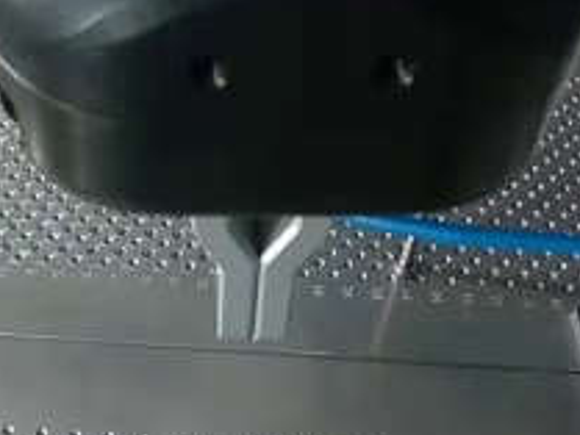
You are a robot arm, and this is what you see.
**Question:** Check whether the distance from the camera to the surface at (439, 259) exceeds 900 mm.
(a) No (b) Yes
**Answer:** a

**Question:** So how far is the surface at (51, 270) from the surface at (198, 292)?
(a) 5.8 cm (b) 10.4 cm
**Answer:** b

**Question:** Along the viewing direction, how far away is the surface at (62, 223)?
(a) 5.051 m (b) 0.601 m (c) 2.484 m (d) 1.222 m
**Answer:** b

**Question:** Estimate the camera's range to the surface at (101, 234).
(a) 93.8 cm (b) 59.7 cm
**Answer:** b

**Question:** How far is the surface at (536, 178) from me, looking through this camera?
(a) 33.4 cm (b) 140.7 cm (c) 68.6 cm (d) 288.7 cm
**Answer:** c

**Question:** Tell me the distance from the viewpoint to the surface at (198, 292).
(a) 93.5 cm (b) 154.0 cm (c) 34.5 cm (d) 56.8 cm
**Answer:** d

